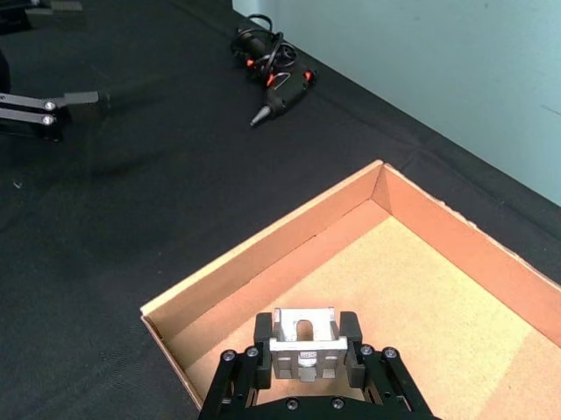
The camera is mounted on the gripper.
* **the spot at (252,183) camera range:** 30.2 cm
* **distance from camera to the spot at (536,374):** 21.1 cm
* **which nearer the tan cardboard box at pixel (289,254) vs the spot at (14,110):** The spot at (14,110)
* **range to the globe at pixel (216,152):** No globe in view
